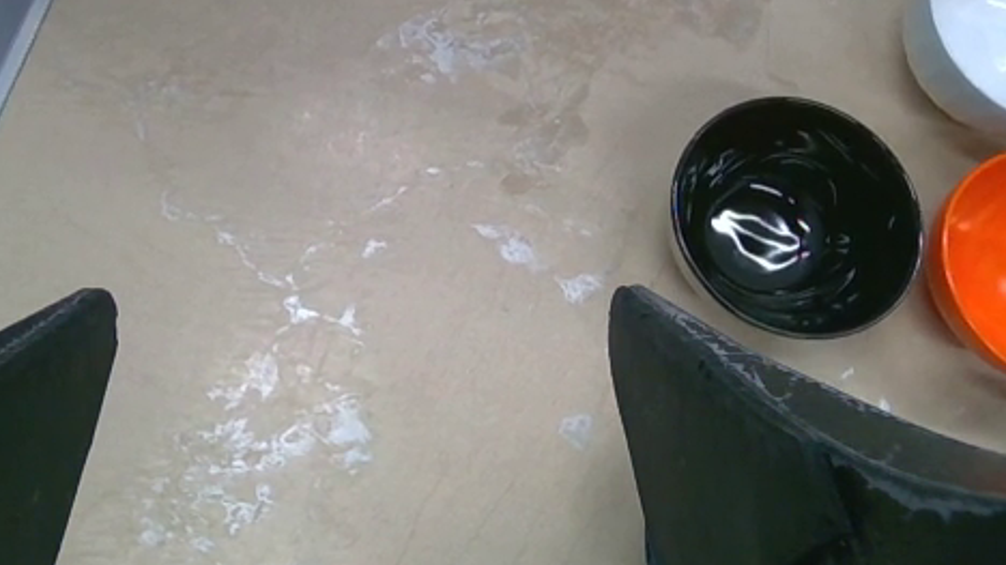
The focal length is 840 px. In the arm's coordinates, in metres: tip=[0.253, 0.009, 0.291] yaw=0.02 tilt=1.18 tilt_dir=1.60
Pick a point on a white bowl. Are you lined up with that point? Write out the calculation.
White bowl: pixel (994, 20)
Where the gripper would land if it went straight down: (388, 411)
Offset right in the image ≈ 0.319 m
Offset up in the image ≈ 0.195 m
Image right, in the arm's axes = (cos(yaw), sin(yaw)) = (cos(0.02), sin(0.02)) = (1.000, 0.020)
Image up, in the arm's axes = (-sin(yaw), cos(yaw)) = (-0.020, 1.000)
Move = offset right × image right + offset up × image up = 0.319 × (1.000, 0.020) + 0.195 × (-0.020, 1.000) = (0.315, 0.201) m
Target = tip + move = (0.253, 0.009) + (0.315, 0.201) = (0.568, 0.210) m
Distance to move = √(0.315² + 0.201²) = 0.374 m
Lined up (within 0.02 m)? 0.374 ≥ 0.02, so no
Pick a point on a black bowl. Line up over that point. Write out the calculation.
Black bowl: pixel (794, 207)
Where the gripper would land if it went straight down: (388, 411)
Offset right in the image ≈ 0.200 m
Offset up in the image ≈ 0.094 m
Image right, in the arm's axes = (cos(yaw), sin(yaw)) = (cos(0.02), sin(0.02)) = (1.000, 0.020)
Image up, in the arm's axes = (-sin(yaw), cos(yaw)) = (-0.020, 1.000)
Move = offset right × image right + offset up × image up = 0.200 × (1.000, 0.020) + 0.094 × (-0.020, 1.000) = (0.198, 0.098) m
Target = tip + move = (0.253, 0.009) + (0.198, 0.098) = (0.451, 0.107) m
Distance to move = √(0.198² + 0.098²) = 0.221 m
Already lined up (within 0.02 m)? 0.221 ≥ 0.02, so no
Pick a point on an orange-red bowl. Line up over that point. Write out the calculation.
Orange-red bowl: pixel (1004, 267)
Where the gripper would land if it went straight down: (388, 411)
Offset right in the image ≈ 0.299 m
Offset up in the image ≈ 0.064 m
Image right, in the arm's axes = (cos(yaw), sin(yaw)) = (cos(0.02), sin(0.02)) = (1.000, 0.020)
Image up, in the arm's axes = (-sin(yaw), cos(yaw)) = (-0.020, 1.000)
Move = offset right × image right + offset up × image up = 0.299 × (1.000, 0.020) + 0.064 × (-0.020, 1.000) = (0.298, 0.070) m
Target = tip + move = (0.253, 0.009) + (0.298, 0.070) = (0.551, 0.079) m
Distance to move = √(0.298² + 0.070²) = 0.306 m
Already lined up (within 0.02 m)? 0.306 ≥ 0.02, so no
